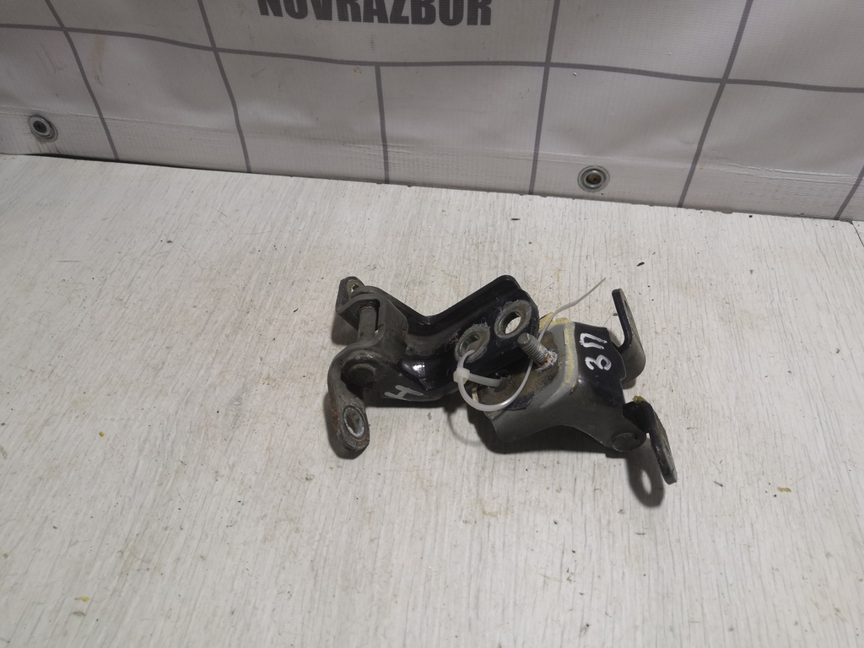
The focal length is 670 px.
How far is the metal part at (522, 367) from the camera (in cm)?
35.9
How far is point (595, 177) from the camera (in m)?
0.49
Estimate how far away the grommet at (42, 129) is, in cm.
53.1
